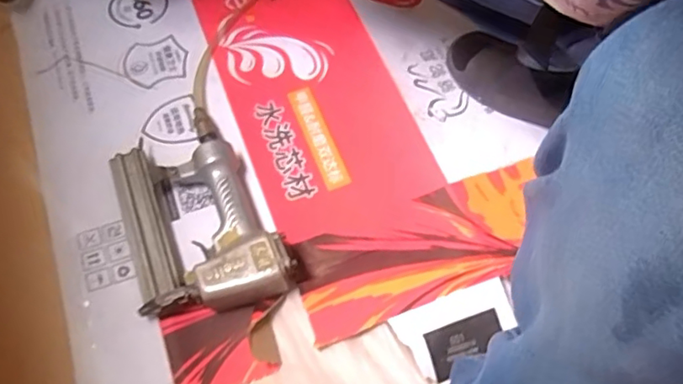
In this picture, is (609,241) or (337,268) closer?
(609,241)

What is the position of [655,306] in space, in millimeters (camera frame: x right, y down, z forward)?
(97, 35, 180)

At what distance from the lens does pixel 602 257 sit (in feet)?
0.62

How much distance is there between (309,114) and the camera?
78.7 cm

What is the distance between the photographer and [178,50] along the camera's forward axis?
839mm

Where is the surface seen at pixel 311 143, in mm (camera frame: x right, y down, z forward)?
(-39, -64, 767)

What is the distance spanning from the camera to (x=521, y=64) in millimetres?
763

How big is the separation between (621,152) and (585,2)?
164mm

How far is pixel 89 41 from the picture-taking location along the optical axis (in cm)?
84.6

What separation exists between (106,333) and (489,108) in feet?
1.82

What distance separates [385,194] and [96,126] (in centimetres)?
39.5

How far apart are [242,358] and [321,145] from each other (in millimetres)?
287

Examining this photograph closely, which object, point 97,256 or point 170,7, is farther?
point 170,7

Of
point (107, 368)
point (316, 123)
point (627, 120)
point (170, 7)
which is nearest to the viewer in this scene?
point (627, 120)

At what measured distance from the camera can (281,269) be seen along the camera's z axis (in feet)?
2.05

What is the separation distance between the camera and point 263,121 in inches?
30.82

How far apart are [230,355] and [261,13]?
506 millimetres

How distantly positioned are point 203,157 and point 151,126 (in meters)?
0.12

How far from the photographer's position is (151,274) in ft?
2.12

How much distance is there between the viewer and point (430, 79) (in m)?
0.81

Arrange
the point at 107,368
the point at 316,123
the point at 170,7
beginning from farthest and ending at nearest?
1. the point at 170,7
2. the point at 316,123
3. the point at 107,368

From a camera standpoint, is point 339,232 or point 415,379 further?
point 339,232

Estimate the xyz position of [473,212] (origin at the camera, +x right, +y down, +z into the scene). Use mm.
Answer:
(160, 25, 707)
